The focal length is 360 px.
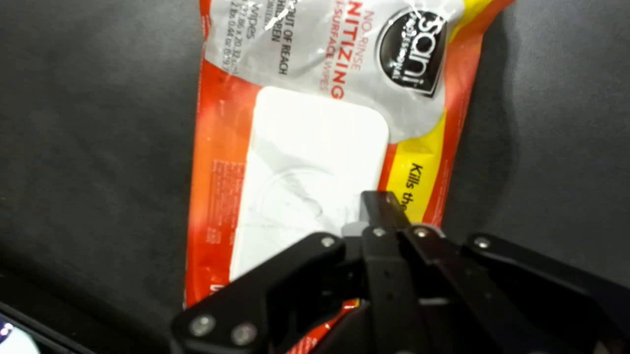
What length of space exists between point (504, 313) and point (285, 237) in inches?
4.68

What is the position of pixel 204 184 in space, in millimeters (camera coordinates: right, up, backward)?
(-57, -3, -185)

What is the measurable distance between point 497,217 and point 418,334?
0.573 feet

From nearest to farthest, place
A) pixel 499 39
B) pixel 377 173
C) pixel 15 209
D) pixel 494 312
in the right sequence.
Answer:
pixel 494 312, pixel 377 173, pixel 499 39, pixel 15 209

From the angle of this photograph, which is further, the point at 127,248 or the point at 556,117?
the point at 127,248

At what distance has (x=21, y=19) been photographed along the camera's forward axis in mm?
216

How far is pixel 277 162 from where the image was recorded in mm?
179

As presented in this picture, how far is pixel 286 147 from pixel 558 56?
156 millimetres

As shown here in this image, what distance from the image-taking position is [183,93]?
219 millimetres

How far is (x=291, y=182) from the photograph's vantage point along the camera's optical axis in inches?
7.11

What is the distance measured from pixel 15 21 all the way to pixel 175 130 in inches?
4.46

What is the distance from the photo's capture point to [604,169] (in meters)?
0.210

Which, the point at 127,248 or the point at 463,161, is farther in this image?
the point at 127,248

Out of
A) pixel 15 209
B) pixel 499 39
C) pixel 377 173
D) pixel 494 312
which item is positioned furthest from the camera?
pixel 15 209

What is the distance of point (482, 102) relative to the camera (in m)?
0.206

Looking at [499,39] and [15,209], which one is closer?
[499,39]

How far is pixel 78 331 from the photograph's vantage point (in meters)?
0.224

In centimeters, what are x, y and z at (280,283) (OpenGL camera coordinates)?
(-1.0, -2.9, -9.8)

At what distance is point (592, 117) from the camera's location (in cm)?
20.3

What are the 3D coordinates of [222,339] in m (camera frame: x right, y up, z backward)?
(-0.021, -0.037, -0.081)

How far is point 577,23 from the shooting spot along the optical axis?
7.52 inches

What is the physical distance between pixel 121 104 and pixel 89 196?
0.224ft

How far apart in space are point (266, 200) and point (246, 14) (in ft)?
0.286
